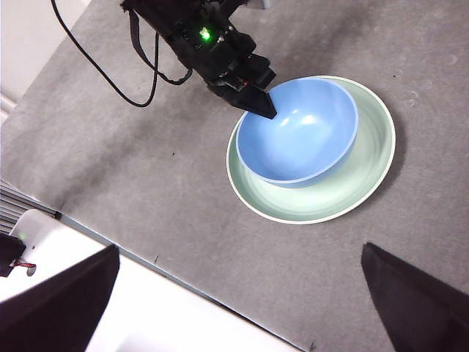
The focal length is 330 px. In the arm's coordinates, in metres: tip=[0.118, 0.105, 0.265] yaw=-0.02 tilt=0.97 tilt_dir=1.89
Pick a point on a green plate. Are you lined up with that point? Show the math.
Green plate: at (321, 202)
Where the gripper would land if lowered straight down: (349, 324)
Gap right in the image: about -0.011 m
Gap up in the image: about 0.127 m
Image right, in the arm's axes = (cos(yaw), sin(yaw)) = (cos(-0.02), sin(-0.02)) = (1.000, -0.020)
Image up, in the arm's axes = (-sin(yaw), cos(yaw)) = (0.020, 1.000)
Move = gap right * image right + gap up * image up = -0.011 * (1.000, -0.020) + 0.127 * (0.020, 1.000) = (-0.008, 0.127) m
New position = tip + move = (0.118, 0.105) + (-0.008, 0.127) = (0.110, 0.232) m
Length of the move = sqrt((-0.008)^2 + 0.127^2) = 0.127 m
Lined up (within 0.02 m)? 0.127 >= 0.02, so no
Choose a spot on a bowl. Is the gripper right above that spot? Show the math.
Bowl: at (292, 150)
Where the gripper would land if lowered straight down: (349, 324)
Gap right in the image: about -0.037 m
Gap up in the image: about 0.198 m
Image right, in the arm's axes = (cos(yaw), sin(yaw)) = (cos(-0.02), sin(-0.02)) = (1.000, -0.020)
Image up, in the arm's axes = (-sin(yaw), cos(yaw)) = (0.020, 1.000)
Move = gap right * image right + gap up * image up = -0.037 * (1.000, -0.020) + 0.198 * (0.020, 1.000) = (-0.033, 0.199) m
New position = tip + move = (0.118, 0.105) + (-0.033, 0.199) = (0.085, 0.304) m
Length of the move = sqrt((-0.033)^2 + 0.199^2) = 0.202 m
Lined up (within 0.02 m)? 0.202 >= 0.02, so no
